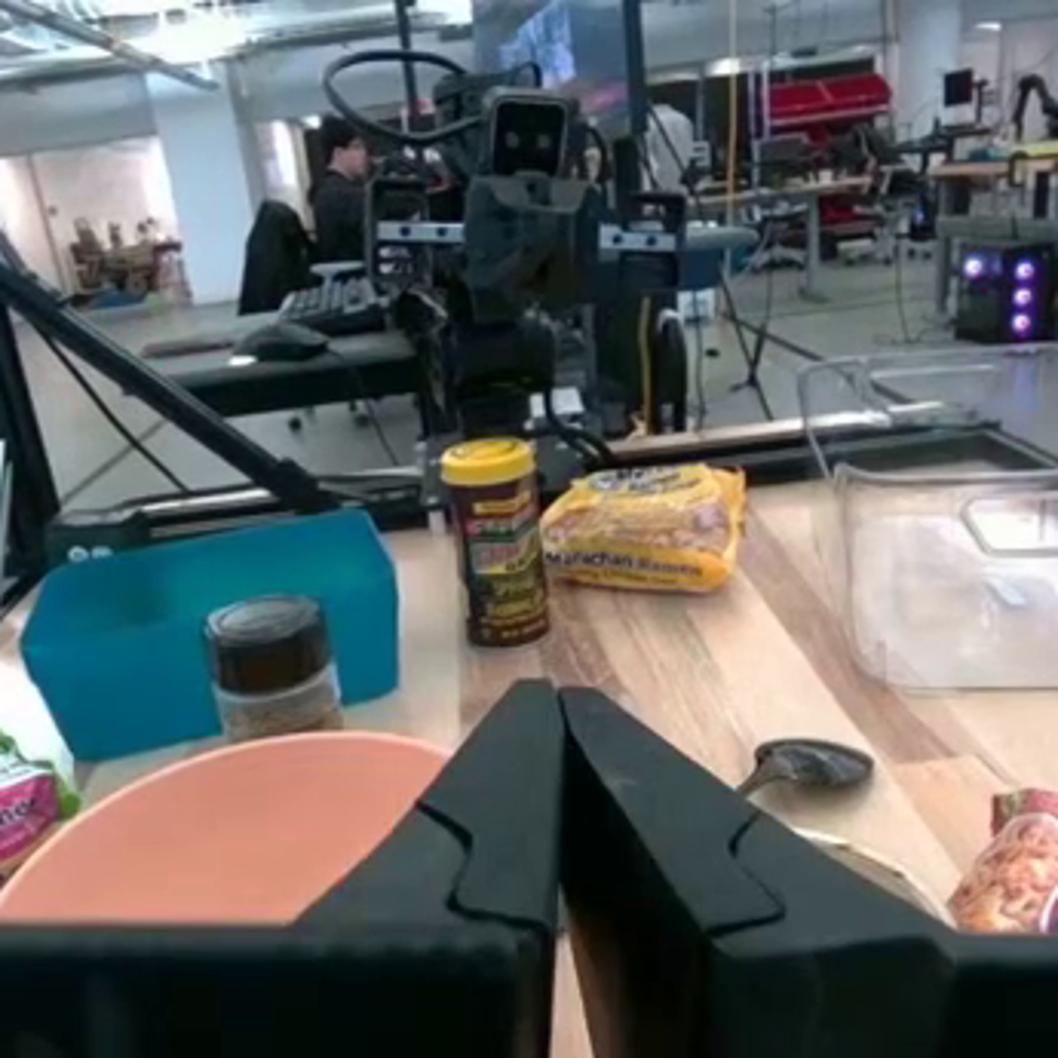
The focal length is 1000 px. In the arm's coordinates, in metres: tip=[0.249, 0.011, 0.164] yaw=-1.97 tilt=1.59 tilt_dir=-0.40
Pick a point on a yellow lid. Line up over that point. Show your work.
Yellow lid: at (489, 461)
Spot straight below the gripper: below the image
Error right in the image ≈ -0.010 m
Error up in the image ≈ 0.412 m
Image right, in the arm's axes = (cos(yaw), sin(yaw)) = (cos(-1.97), sin(-1.97)) = (-0.389, -0.921)
Image up, in the arm's axes = (-sin(yaw), cos(yaw)) = (0.921, -0.389)
Move = error right * image right + error up * image up = -0.010 * (-0.389, -0.921) + 0.412 * (0.921, -0.389) = (0.383, -0.151) m
New position = tip + move = (0.249, 0.011) + (0.383, -0.151) = (0.632, -0.140) m
Distance to move = sqrt(0.383^2 + (-0.151)^2) = 0.412 m
Lined up before the move (within 0.02 m)? 0.412 >= 0.02, so no
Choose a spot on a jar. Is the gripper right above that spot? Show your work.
Jar: at (271, 670)
Spot straight below the gripper: below the image
Error right in the image ≈ -0.091 m
Error up in the image ≈ 0.219 m
Image right, in the arm's axes = (cos(yaw), sin(yaw)) = (cos(-1.97), sin(-1.97)) = (-0.389, -0.921)
Image up, in the arm's axes = (-sin(yaw), cos(yaw)) = (0.921, -0.389)
Move = error right * image right + error up * image up = -0.091 * (-0.389, -0.921) + 0.219 * (0.921, -0.389) = (0.237, -0.001) m
New position = tip + move = (0.249, 0.011) + (0.237, -0.001) = (0.486, 0.010) m
Distance to move = sqrt(0.237^2 + (-0.001)^2) = 0.237 m
Lined up (within 0.02 m)? 0.237 >= 0.02, so no
